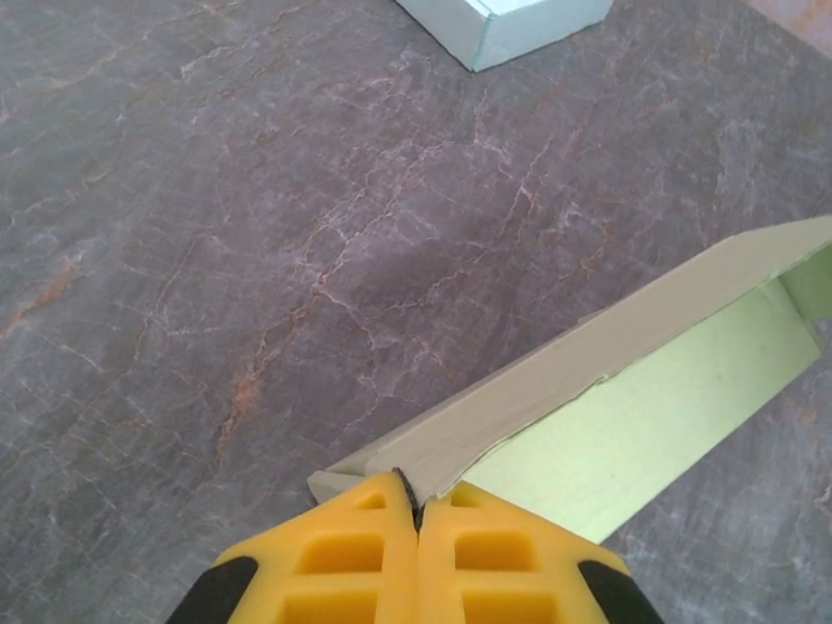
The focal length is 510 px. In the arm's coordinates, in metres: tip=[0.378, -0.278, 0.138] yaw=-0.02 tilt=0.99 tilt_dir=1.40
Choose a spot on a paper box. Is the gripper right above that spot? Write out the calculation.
Paper box: pixel (585, 428)
Spot straight below the gripper: (352, 556)
Offset right in the picture ≈ 0.048 m
Offset up in the picture ≈ 0.022 m
Picture right, in the arm's axes = (cos(yaw), sin(yaw)) = (cos(-0.02), sin(-0.02)) = (1.000, -0.020)
Picture up, in the arm's axes = (-sin(yaw), cos(yaw)) = (0.020, 1.000)
Move = offset right · picture right + offset up · picture up = 0.048 · (1.000, -0.020) + 0.022 · (0.020, 1.000) = (0.048, 0.021) m
Target = tip + move = (0.378, -0.278) + (0.048, 0.021) = (0.426, -0.257) m
Length of the move = √(0.048² + 0.021²) = 0.052 m
Lined up (within 0.02 m)? 0.052 ≥ 0.02, so no
